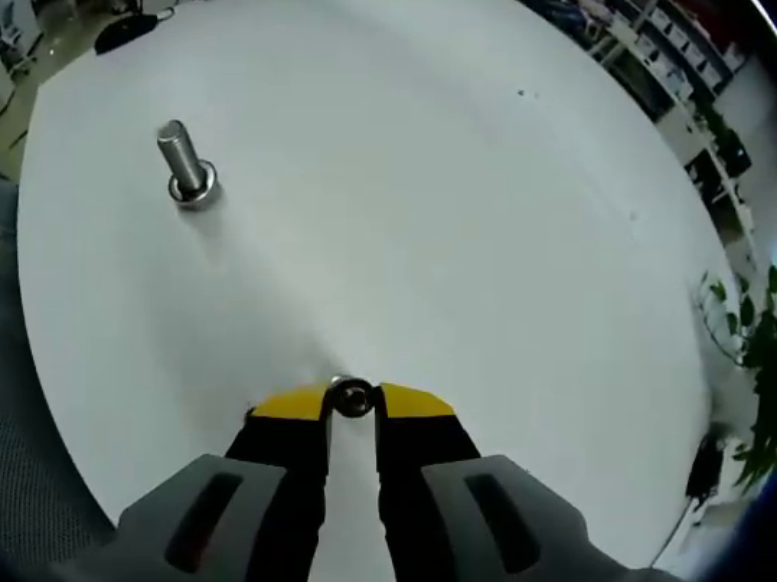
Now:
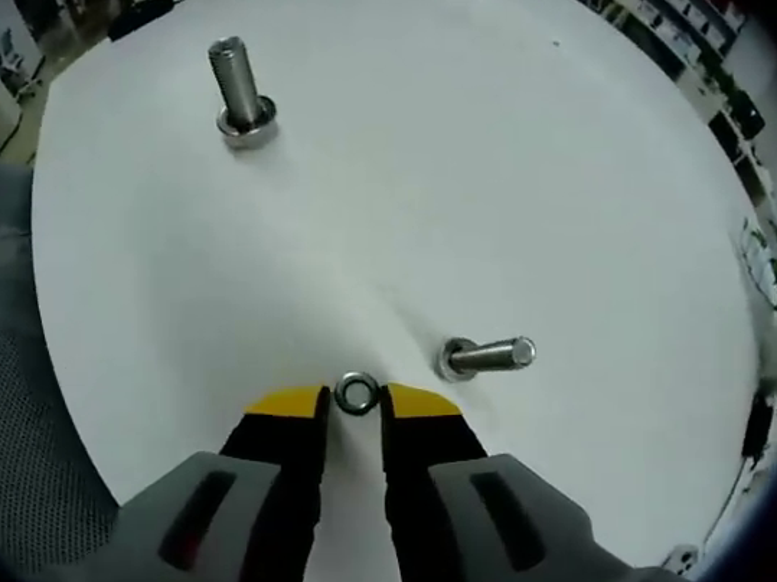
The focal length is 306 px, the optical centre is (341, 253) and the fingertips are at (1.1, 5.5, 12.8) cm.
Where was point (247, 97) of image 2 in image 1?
[191, 170]
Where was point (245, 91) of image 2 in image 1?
[190, 164]
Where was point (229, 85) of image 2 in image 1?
[176, 162]
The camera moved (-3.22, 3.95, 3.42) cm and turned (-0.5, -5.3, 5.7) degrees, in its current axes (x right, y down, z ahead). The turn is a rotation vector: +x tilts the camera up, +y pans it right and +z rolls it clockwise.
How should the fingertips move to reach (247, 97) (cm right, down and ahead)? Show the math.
In image 1: (191, 170)
Lens distortion: too large to triangulate
Depth by eye ≈ 14.4 cm
Right of the camera ≈ -5.1 cm
Down from the camera ≈ -8.5 cm
From the fingertips = (right, down, depth) - fingertips = (-5.1, -8.5, 14.4) - (1.1, 5.5, 12.8) = (-6.2, -14.0, 1.6) cm
Between the fingers? no
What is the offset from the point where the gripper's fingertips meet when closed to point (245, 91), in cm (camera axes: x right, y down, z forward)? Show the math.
In image 1: (190, 164)
Lens distortion: too large to triangulate
Depth by eye ≈ 14.1 cm
Right of the camera ≈ -5.1 cm
Down from the camera ≈ -8.7 cm
From the fingertips = (right, down, depth) - fingertips = (-5.1, -8.7, 14.1) - (1.1, 5.5, 12.8) = (-6.2, -14.2, 1.3) cm
Between the fingers? no
